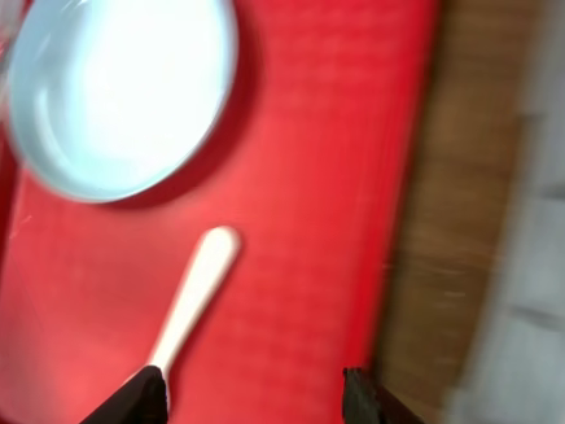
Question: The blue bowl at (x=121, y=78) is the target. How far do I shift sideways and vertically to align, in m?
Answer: Approximately 0.099 metres to the left and 0.046 metres up.

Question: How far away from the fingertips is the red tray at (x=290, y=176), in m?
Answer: The red tray is 0.186 metres away.

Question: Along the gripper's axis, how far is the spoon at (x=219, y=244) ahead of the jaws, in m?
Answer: Roughly 0.172 metres.

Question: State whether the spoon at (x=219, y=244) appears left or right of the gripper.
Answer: The answer is left.

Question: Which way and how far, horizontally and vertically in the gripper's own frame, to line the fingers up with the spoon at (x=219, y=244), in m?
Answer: Aligning the claw with the spoon at (x=219, y=244) in gripper coordinates takes 0.023 metres to the left and 0.049 metres down.

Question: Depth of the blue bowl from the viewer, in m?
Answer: About 0.305 metres.

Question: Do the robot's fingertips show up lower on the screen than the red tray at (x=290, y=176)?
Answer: Yes.

